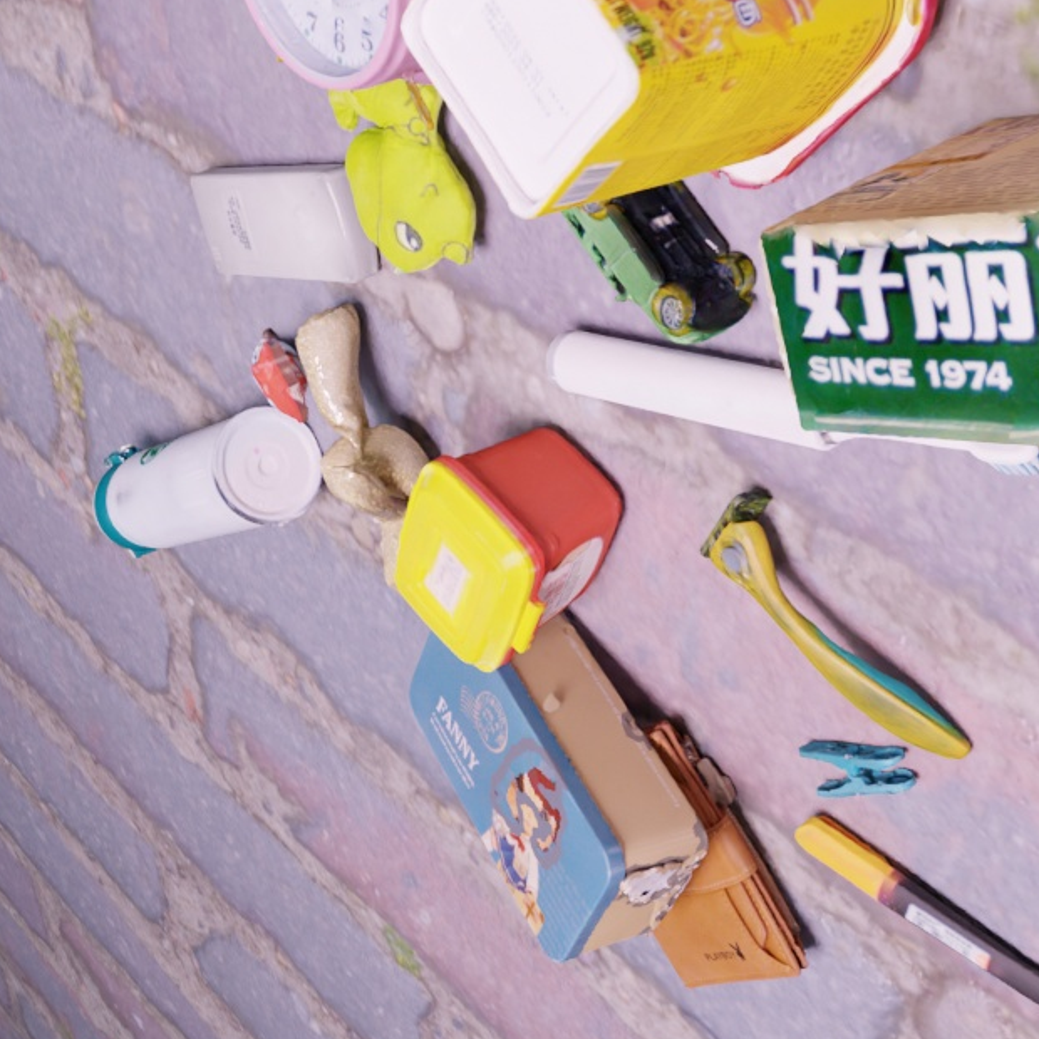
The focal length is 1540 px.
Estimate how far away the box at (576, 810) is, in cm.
73.1
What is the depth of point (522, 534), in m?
0.653
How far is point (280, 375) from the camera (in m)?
0.802
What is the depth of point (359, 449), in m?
0.738
